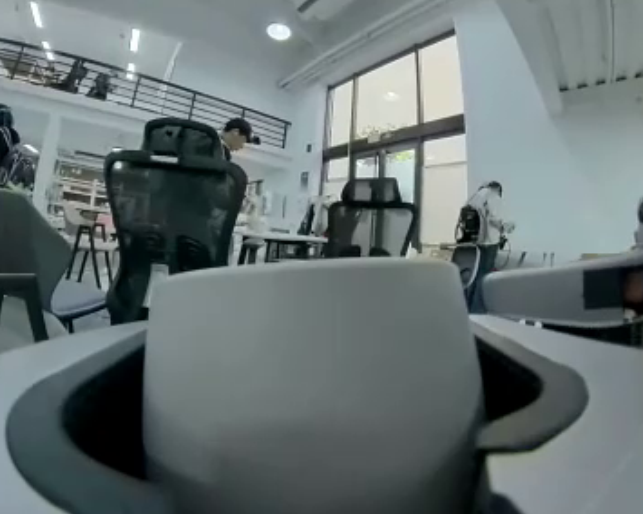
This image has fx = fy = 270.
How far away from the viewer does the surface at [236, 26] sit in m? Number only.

4.50

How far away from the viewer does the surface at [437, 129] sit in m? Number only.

3.71

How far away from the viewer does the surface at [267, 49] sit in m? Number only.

5.11

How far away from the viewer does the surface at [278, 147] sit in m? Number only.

5.96

